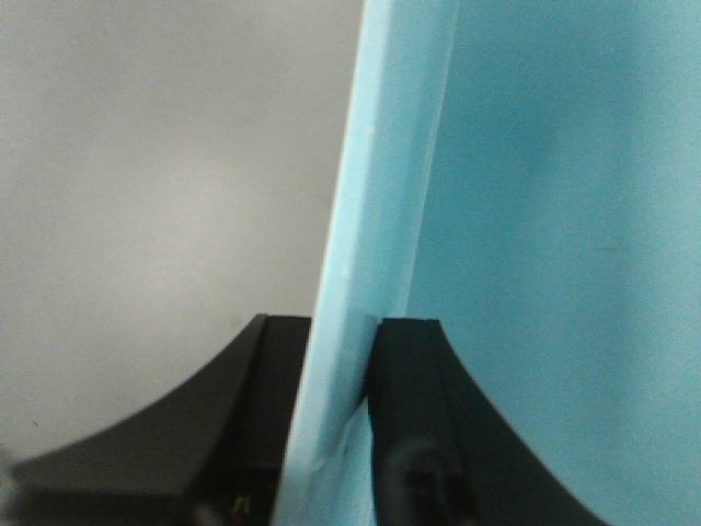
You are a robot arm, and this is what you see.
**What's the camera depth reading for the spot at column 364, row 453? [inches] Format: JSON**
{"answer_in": 5.1}

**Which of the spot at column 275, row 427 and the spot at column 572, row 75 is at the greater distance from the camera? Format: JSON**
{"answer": "spot at column 572, row 75"}

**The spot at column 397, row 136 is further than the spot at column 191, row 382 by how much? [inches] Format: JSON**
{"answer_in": 1.4}

